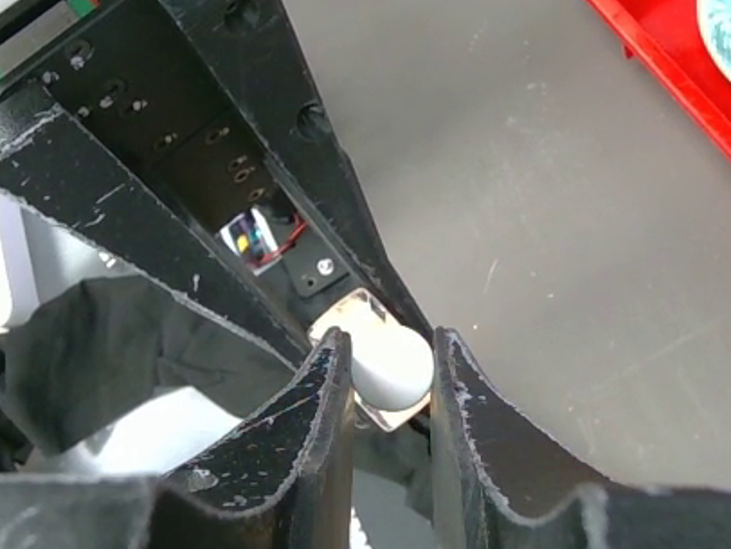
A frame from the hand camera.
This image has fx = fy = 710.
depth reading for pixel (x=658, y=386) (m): 0.489
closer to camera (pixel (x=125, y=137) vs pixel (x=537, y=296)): pixel (x=125, y=137)
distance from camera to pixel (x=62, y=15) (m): 0.144
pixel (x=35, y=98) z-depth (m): 0.140
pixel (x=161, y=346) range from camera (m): 0.595
